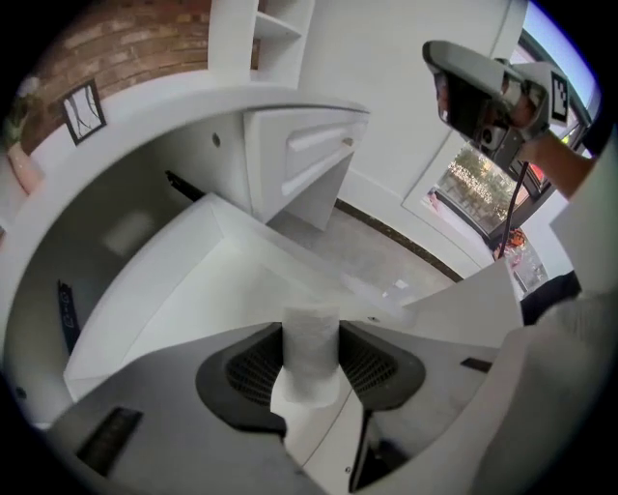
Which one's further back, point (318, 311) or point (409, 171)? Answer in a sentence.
Comparing how far point (318, 311) and point (409, 171) are from the camera, the farther is point (409, 171).
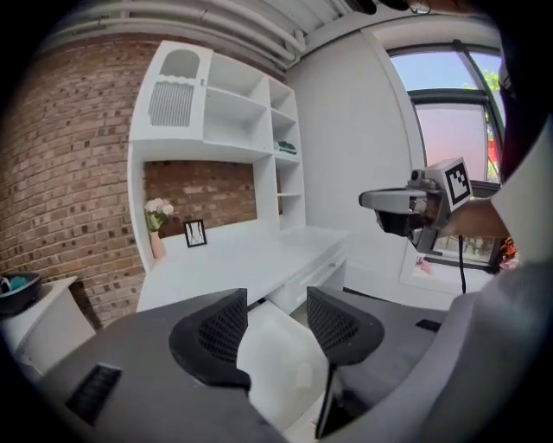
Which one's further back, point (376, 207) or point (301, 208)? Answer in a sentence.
Comparing how far point (376, 207) and point (301, 208) are from the camera, the farther is point (301, 208).
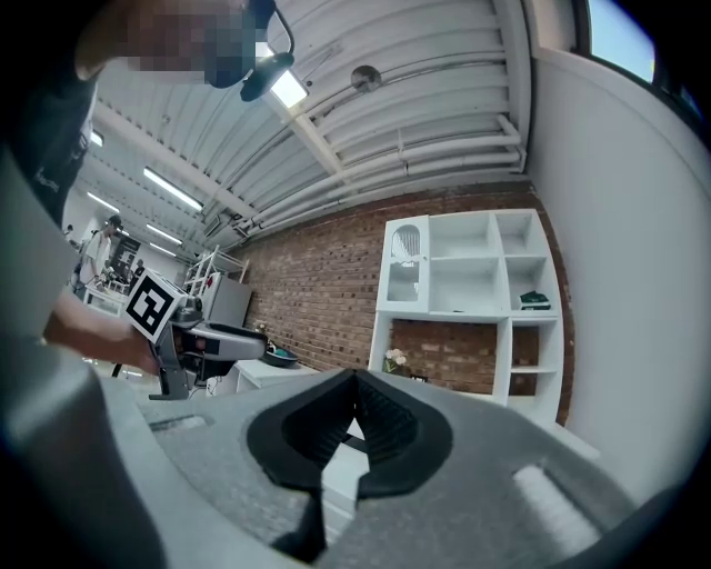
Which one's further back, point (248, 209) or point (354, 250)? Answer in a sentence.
Comparing how far point (248, 209) and point (354, 250) are from the camera, the farther is point (248, 209).
